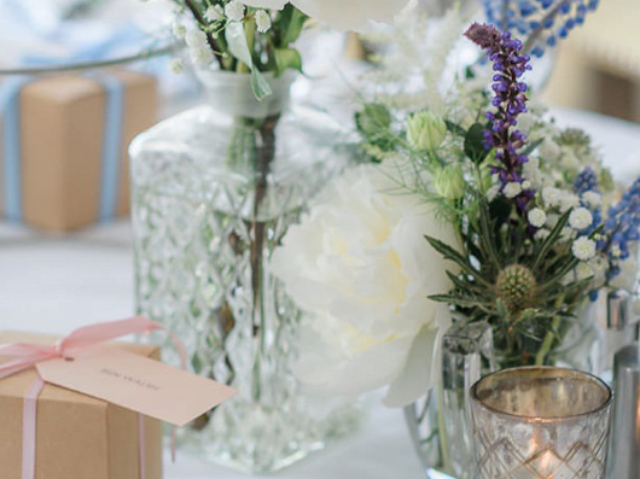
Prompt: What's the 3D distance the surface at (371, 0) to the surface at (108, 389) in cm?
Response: around 20 cm

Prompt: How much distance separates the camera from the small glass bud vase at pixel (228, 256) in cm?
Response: around 106 cm

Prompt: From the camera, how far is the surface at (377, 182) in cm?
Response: around 98 cm

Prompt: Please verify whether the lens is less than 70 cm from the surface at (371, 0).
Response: no

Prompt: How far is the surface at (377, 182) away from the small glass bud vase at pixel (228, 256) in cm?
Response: around 11 cm

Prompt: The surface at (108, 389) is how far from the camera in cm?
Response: around 95 cm

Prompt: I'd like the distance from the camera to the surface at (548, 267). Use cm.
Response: around 96 cm

